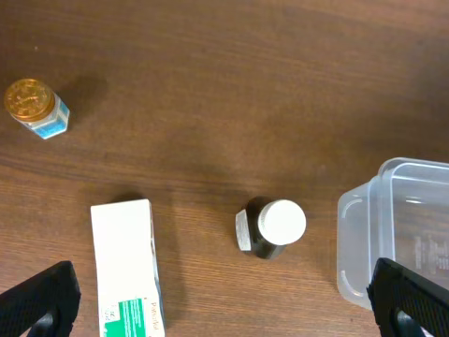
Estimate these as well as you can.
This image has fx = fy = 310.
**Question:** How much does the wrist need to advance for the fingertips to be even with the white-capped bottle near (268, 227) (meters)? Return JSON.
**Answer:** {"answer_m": 0.096}

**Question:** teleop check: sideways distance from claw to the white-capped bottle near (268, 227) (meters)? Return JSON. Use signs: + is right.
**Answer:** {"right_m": 0.028}

